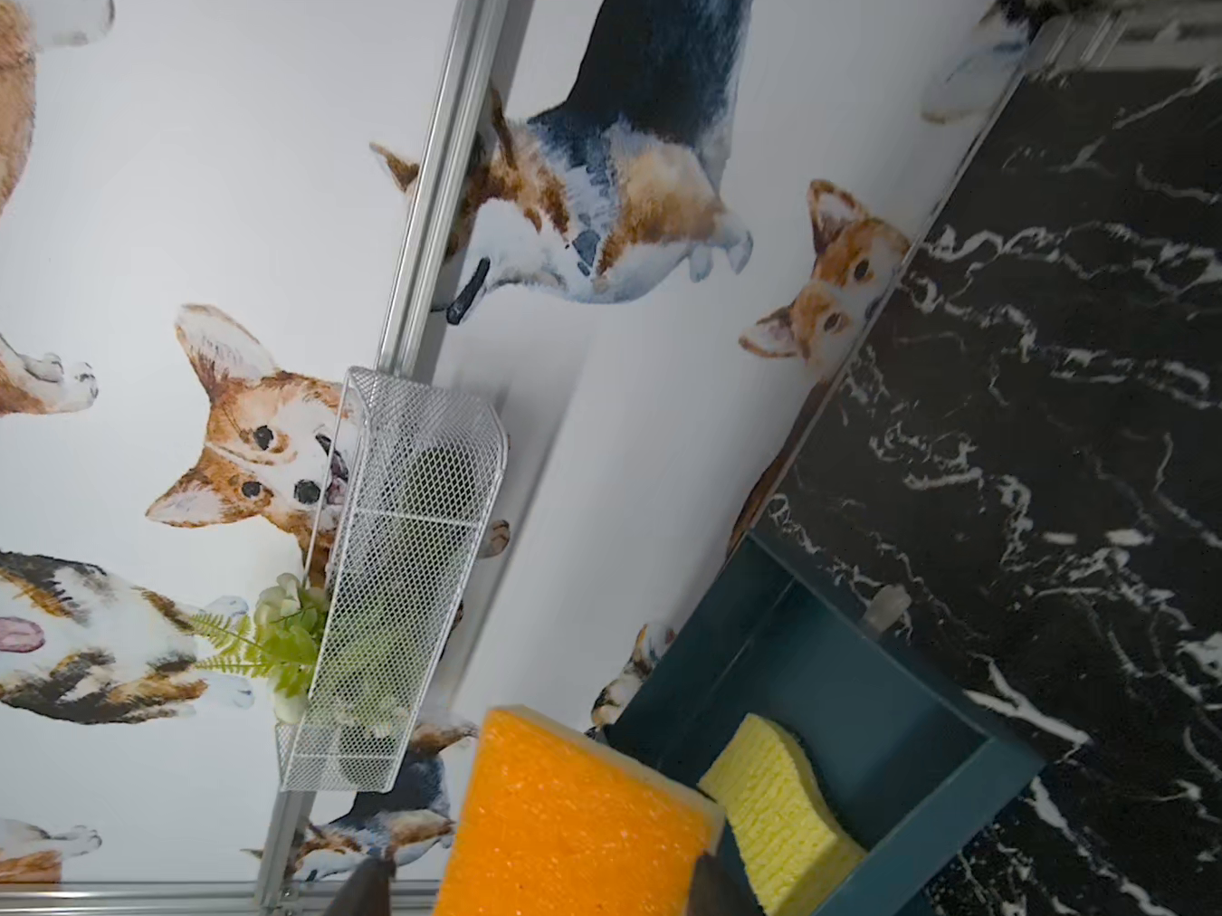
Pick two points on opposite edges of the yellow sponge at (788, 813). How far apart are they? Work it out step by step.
True size ≈ 6.1 cm
Edge pixels: (737, 845), (820, 795)
Size in the image = √((820 − 737)² + (845 − 795)²) = 97 px
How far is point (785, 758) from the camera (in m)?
0.373
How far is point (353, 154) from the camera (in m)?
0.450
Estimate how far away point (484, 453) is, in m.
0.466
